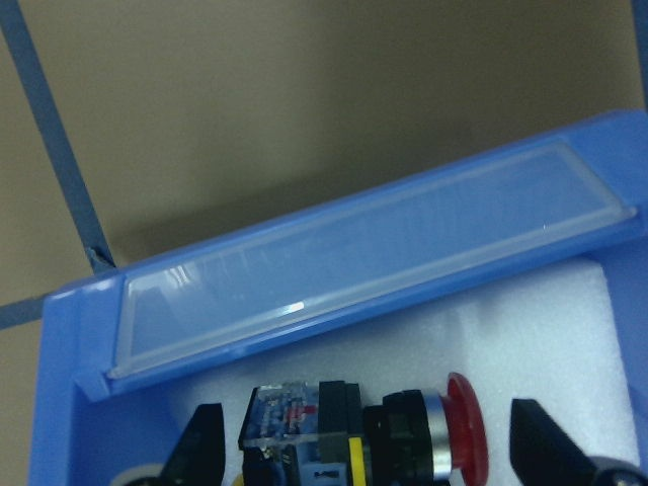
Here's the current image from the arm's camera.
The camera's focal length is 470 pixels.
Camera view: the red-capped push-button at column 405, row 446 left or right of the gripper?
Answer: Right.
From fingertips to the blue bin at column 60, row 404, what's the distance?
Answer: Approximately 9.3 cm.
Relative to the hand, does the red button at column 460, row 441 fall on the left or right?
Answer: Right.
